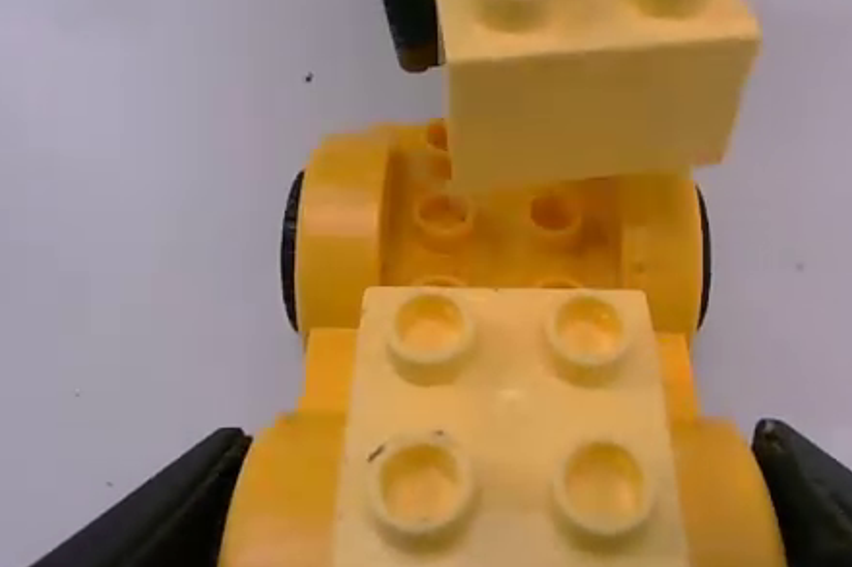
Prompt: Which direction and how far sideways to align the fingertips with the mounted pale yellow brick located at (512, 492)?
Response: 0.1 cm right

